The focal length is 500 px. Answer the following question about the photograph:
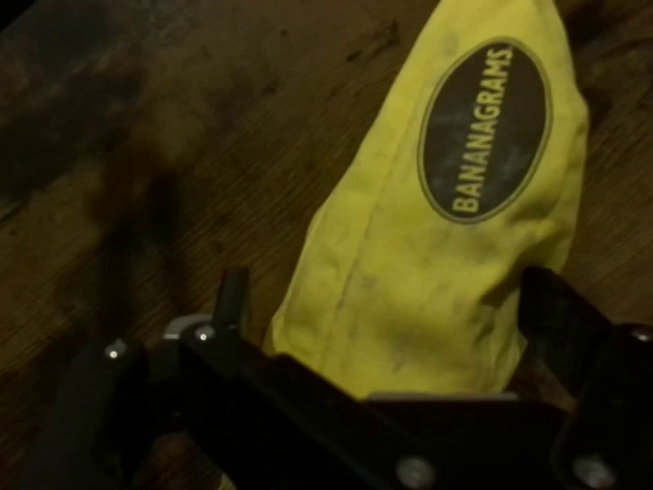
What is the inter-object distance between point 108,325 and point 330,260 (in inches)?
3.79

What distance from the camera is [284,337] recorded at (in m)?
0.156

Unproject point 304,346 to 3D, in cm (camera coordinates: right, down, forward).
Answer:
(-0.7, 3.1, 15.2)

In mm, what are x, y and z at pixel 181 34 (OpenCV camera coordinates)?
(-52, -76, 177)

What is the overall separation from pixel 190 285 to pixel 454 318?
100mm

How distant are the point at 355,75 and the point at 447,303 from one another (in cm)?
9.3

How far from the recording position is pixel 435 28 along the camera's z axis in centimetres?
14.3

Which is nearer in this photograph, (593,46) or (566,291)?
(566,291)

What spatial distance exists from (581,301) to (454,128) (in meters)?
0.058

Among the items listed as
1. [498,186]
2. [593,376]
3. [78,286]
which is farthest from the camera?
[78,286]

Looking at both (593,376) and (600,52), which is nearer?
(593,376)

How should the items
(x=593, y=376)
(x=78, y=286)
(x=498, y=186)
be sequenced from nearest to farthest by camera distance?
(x=593, y=376) → (x=498, y=186) → (x=78, y=286)

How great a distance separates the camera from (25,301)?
0.183 metres

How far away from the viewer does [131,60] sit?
176mm

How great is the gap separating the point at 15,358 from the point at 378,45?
18.1 centimetres

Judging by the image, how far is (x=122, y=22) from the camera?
0.572 ft

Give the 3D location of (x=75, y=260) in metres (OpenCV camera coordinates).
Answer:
(-0.095, 0.006, 0.183)

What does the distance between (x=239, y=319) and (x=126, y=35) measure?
4.60 inches

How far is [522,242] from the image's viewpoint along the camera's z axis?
14.0cm

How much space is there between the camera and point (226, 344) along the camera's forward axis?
11.0 centimetres

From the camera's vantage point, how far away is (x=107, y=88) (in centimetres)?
17.7

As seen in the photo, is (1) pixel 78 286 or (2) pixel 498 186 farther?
(1) pixel 78 286

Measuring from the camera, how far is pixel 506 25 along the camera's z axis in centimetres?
13.6
